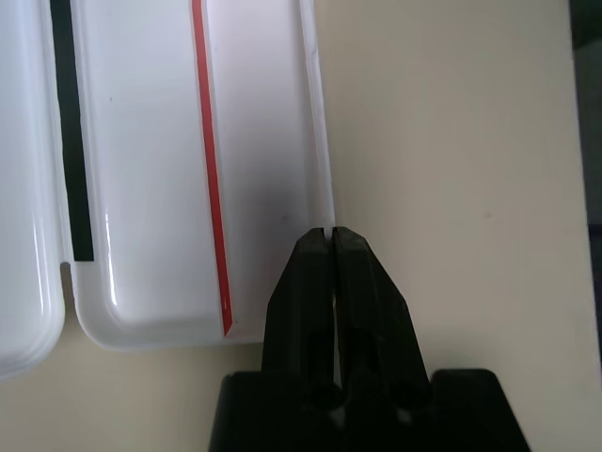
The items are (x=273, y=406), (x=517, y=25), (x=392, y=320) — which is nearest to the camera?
(x=273, y=406)

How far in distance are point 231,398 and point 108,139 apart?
0.110m

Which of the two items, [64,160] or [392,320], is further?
[64,160]

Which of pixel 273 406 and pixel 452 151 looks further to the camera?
pixel 452 151

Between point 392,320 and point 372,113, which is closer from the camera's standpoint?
point 392,320

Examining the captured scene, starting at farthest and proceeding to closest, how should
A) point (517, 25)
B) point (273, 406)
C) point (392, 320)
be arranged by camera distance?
point (517, 25), point (392, 320), point (273, 406)

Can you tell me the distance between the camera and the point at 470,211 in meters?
0.123

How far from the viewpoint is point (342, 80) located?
0.414 feet

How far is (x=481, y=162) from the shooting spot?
12.2cm

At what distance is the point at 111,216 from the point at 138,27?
6.8 cm

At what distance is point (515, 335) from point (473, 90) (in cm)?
8.2

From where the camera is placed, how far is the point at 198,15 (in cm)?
13.1

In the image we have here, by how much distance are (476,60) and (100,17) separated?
13.2 cm

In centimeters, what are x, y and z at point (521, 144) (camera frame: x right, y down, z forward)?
(7.2, -2.8, 12.1)

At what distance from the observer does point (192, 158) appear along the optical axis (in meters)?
0.133

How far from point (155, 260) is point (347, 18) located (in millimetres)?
108

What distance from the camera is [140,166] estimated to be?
0.435 ft

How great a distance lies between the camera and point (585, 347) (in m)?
0.119

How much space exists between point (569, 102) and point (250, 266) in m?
0.118

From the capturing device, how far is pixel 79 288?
0.128 metres

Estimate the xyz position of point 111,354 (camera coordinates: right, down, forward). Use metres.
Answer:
(-0.071, 0.047, 0.137)

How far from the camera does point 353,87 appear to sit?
12.6 centimetres

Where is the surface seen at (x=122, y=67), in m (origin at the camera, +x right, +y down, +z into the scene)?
(-0.064, -0.058, 0.131)
